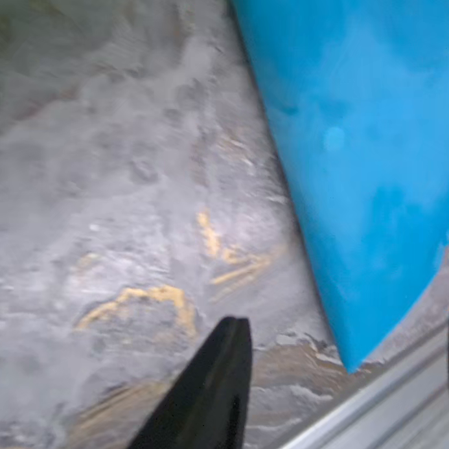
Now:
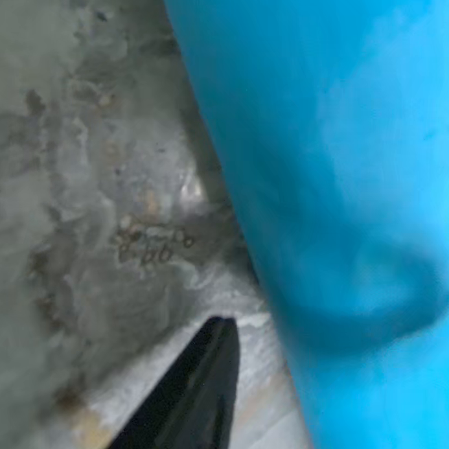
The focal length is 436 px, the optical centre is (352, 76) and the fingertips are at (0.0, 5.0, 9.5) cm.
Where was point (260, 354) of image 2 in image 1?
[283, 219]
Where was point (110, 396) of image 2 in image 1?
[219, 223]
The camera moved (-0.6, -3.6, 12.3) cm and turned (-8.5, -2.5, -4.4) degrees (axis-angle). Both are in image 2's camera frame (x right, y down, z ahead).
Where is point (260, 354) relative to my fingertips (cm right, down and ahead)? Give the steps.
Match in image 1: (283, 219)
Lens distortion: small
Corrected for the turn = (283, 219) rotated by (8.5, 2.5, 4.4) degrees = (297, 145)
Disparity in y = 145 - 354 = -209 px
Pixels from centre = 145 - 76 = 69 px
Depth = (focal length * move down - pixels from centre * move ahead) / disparity = (436 * (-3.6) - 69 * 12.3) / (-209) = (-1569.6 - 848.7) / (-209) = -2418.3 / (-209) = 11.6 cm
Right of the camera ~ -2.4 cm
Down from the camera ~ 7.0 cm
Offset = (right, down, depth) - fingertips = (-2.4, 7.0, 11.6) - (0.0, 5.0, 9.5) = (-2.4, 2.0, 2.1) cm
Would closing now pinch that exact spot? no
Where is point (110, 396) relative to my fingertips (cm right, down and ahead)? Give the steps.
Match in image 1: (219, 223)
Lens distortion: small
Corrected for the turn = (219, 223) rotated by (8.5, 2.5, 4.4) degrees = (236, 143)
Disparity in y = 143 - 396 = -253 px
Pixels from centre = 143 - 76 = 67 px
Depth = (focal length * move down - pixels from centre * move ahead) / disparity = (436 * (-3.6) - 67 * 12.3) / (-253) = (-1569.6 - 824.1) / (-253) = -2393.7 / (-253) = 9.5 cm
Right of the camera ~ -5.3 cm
Down from the camera ~ 6.5 cm
Offset = (right, down, depth) - fingertips = (-5.3, 6.5, 9.5) - (0.0, 5.0, 9.5) = (-5.3, 1.5, 0.0) cm
Would closing now pinch that exact spot? no
